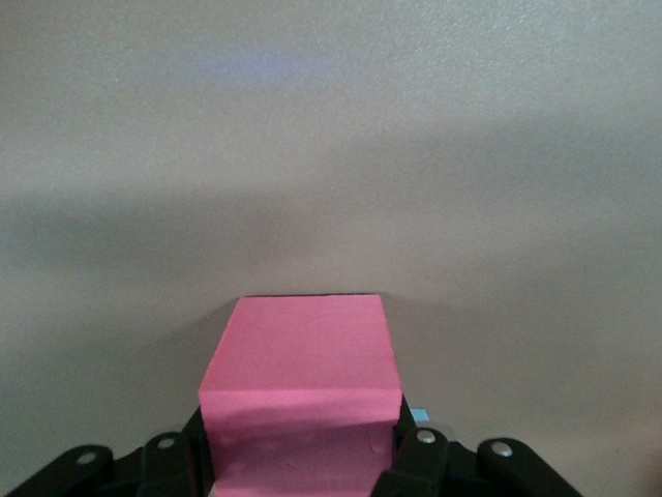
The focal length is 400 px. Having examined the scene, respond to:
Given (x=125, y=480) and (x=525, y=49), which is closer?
(x=125, y=480)

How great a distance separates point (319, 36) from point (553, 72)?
0.090m

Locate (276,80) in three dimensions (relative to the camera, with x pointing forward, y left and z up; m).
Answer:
(0.147, 0.021, 0.063)

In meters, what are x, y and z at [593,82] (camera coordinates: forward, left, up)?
(0.152, -0.099, 0.064)

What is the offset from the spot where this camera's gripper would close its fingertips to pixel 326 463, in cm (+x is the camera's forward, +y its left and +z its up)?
(-4.3, -0.9, -0.5)

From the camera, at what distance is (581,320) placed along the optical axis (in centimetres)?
18.4

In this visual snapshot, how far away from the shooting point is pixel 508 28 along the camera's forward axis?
0.476ft

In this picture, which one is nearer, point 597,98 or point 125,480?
point 125,480

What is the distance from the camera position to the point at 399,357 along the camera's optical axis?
0.185 m

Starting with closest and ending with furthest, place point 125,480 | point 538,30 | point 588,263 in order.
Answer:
point 125,480
point 538,30
point 588,263

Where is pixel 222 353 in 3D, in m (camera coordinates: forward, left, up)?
(0.128, 0.035, -0.033)

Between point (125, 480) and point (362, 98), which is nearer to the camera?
point (125, 480)

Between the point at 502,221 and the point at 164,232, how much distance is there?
0.139 meters

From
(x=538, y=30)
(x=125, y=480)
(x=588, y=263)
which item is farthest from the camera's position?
(x=588, y=263)

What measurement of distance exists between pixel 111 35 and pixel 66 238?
0.080 m

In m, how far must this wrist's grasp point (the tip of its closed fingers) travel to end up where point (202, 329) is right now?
0.055

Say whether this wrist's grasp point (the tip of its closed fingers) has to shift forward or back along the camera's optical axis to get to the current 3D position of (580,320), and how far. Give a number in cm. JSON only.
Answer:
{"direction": "forward", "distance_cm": 2.0}

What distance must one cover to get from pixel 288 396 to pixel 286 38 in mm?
121

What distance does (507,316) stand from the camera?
7.14 inches

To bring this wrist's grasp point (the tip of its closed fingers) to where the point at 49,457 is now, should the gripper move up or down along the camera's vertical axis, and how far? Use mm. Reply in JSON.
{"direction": "down", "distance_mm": 42}

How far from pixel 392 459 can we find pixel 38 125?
0.558ft

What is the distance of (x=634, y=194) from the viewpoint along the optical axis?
6.54 inches

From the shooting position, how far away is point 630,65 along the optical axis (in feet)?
0.494

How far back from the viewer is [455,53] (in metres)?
0.147

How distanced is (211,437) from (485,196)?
135 millimetres

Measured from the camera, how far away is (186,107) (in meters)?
0.149

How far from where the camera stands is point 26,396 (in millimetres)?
183
